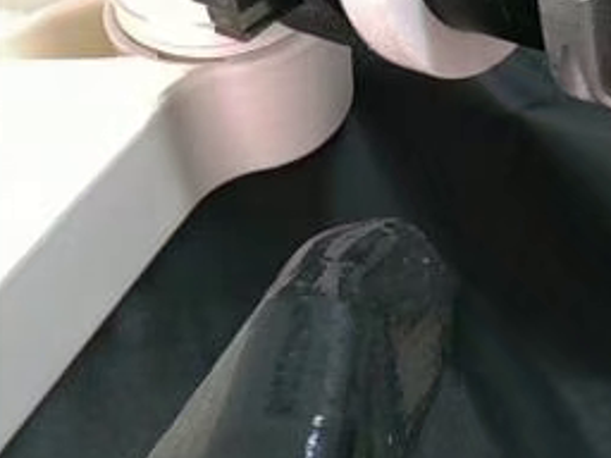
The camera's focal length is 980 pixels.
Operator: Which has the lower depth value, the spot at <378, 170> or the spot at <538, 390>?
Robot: The spot at <538, 390>.
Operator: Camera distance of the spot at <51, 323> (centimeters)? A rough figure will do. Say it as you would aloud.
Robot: Twenty-one centimetres.
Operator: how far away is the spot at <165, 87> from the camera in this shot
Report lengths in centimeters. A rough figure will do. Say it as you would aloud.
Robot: Twenty-two centimetres.
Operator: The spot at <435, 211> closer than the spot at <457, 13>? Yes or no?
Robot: No.
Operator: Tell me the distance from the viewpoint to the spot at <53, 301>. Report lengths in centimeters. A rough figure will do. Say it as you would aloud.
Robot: Twenty-one centimetres.
